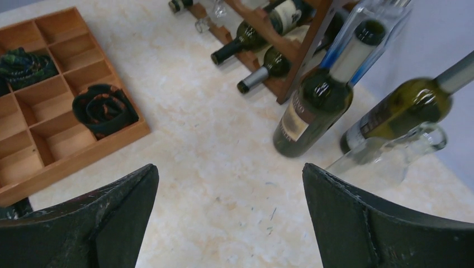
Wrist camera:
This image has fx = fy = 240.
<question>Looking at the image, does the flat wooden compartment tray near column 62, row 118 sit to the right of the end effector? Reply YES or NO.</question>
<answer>NO</answer>
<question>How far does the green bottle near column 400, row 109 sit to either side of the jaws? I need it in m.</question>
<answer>0.241 m to the right</answer>
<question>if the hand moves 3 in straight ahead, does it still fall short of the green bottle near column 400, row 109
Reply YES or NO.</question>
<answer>YES</answer>
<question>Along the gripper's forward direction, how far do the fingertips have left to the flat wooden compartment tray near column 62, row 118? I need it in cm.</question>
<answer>roughly 22.2 cm</answer>
